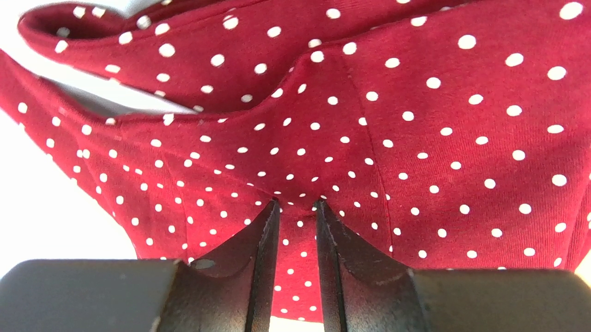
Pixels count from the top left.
| pixel (363, 110) or pixel (229, 197) farther away | pixel (229, 197) |
| lens-to-pixel (459, 84) distance (cm) | 10.8 |
| camera range to pixel (185, 156) (cm) | 13.3 |
| depth to pixel (14, 50) (cm) | 12.4 |
| depth at pixel (373, 253) (cm) | 8.5 |
| camera depth of pixel (351, 55) (cm) | 10.7 |
| 3D distance between pixel (185, 156) and pixel (229, 197) (cm) | 3.0 |
| distance between pixel (14, 50) and pixel (373, 253) (cm) | 16.2 |
